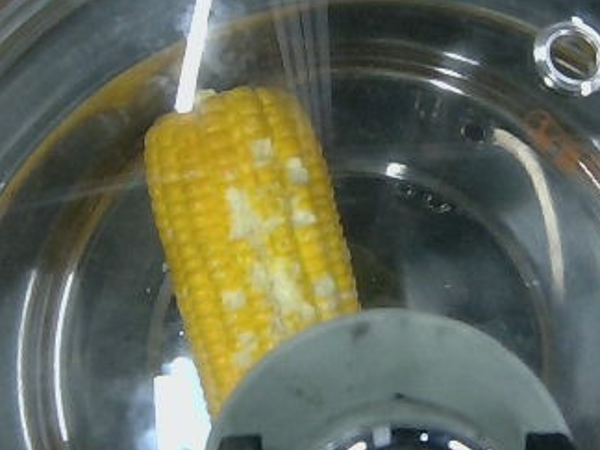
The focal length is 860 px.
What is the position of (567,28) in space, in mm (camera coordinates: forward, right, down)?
(201, 64, -47)

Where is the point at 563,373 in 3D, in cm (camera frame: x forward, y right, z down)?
(28.0, 8.6, 4.8)

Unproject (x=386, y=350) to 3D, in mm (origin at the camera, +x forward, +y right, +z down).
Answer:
(155, 15, 22)

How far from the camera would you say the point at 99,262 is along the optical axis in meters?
0.251

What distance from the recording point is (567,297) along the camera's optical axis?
27.4 cm

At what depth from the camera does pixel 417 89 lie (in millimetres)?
244

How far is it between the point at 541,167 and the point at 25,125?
0.149 metres

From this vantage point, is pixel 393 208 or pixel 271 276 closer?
pixel 271 276

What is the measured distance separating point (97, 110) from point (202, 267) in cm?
5.1

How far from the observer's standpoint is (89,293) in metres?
0.251

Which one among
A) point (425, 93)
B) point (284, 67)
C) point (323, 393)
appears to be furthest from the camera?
point (425, 93)

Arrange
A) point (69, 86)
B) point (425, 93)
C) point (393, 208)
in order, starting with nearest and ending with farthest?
point (69, 86)
point (425, 93)
point (393, 208)

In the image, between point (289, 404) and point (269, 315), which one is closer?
point (289, 404)

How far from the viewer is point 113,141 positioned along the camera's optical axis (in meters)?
0.223

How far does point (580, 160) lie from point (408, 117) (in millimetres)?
51

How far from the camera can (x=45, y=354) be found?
23.8 cm

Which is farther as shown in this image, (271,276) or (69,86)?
(271,276)

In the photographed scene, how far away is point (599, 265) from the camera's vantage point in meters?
0.262

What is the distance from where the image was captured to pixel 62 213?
0.740 ft

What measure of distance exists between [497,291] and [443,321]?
0.436ft

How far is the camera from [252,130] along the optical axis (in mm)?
227

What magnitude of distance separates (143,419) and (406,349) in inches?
5.38

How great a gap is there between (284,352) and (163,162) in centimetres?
8.9
